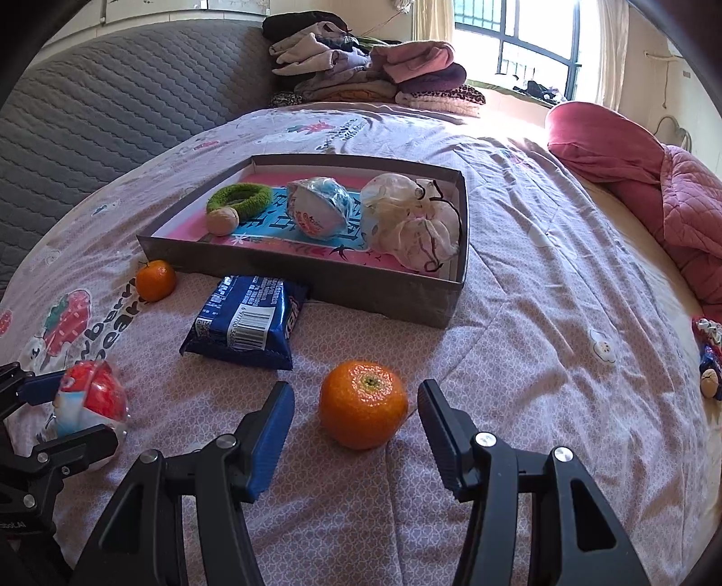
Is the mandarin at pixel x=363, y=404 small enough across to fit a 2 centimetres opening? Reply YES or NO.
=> NO.
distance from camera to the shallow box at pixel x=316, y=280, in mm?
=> 176 millimetres, roughly.
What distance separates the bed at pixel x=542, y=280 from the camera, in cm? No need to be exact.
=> 20 centimetres.
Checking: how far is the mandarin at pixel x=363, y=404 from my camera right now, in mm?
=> Close to 110 millimetres.
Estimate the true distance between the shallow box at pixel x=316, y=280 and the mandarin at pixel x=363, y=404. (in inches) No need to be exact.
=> My estimate is 4 inches.
